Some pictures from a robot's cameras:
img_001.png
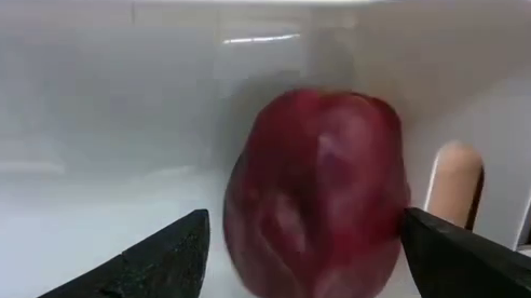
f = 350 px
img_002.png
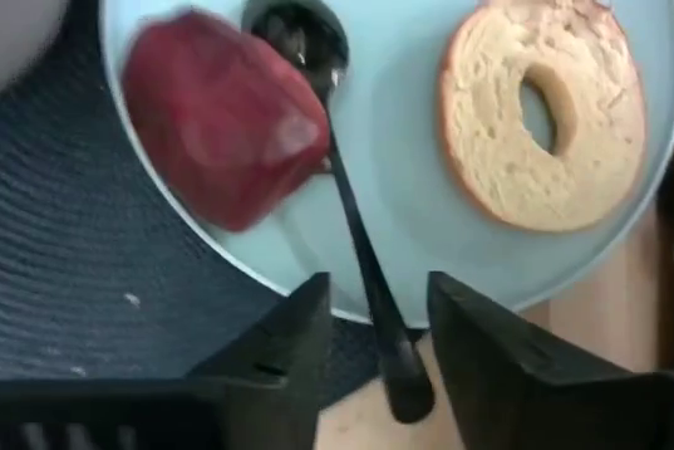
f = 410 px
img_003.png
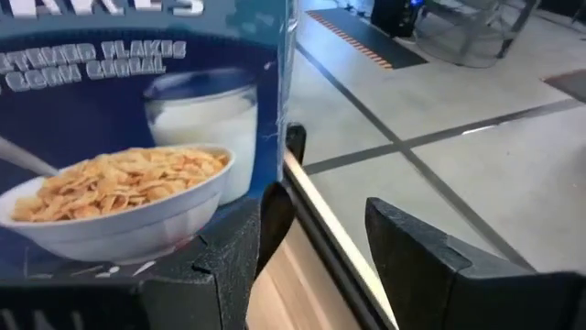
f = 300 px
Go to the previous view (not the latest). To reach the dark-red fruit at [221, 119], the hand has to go left.
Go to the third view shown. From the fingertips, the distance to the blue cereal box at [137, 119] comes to 11.4 cm.
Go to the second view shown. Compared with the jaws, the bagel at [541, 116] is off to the right.
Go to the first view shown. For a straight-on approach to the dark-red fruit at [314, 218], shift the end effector 0.0 cm left and 0.4 cm up.
